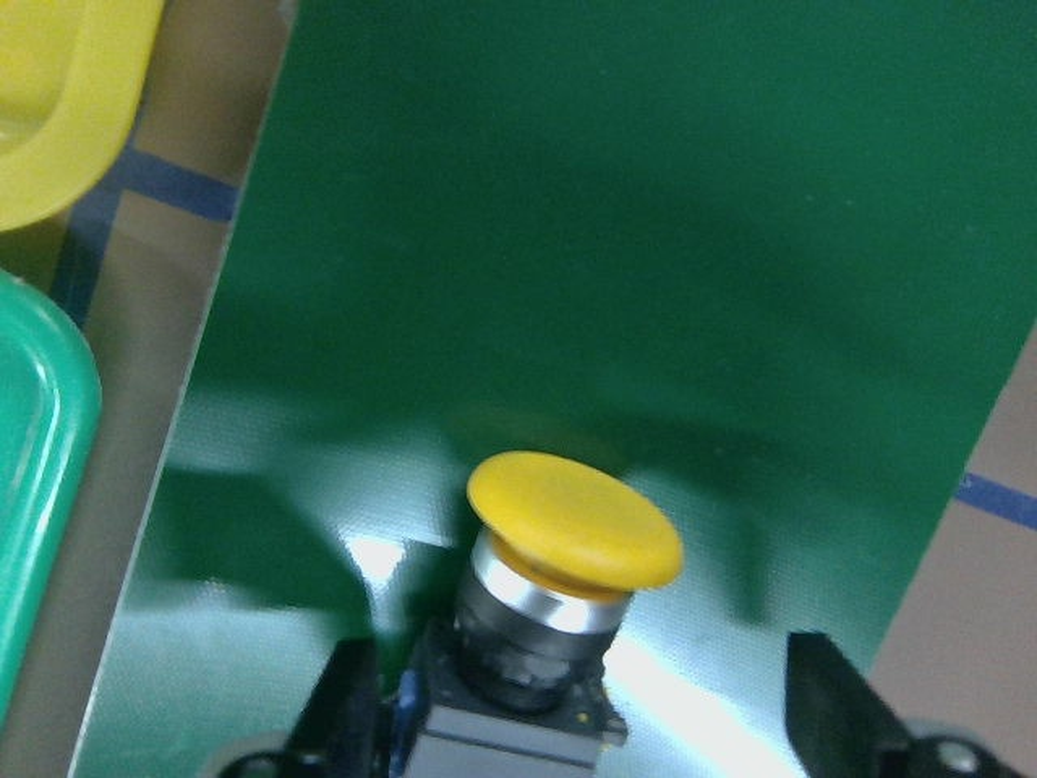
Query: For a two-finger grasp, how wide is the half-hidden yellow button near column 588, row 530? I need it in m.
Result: 0.037
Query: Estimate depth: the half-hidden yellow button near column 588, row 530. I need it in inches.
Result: 4.7
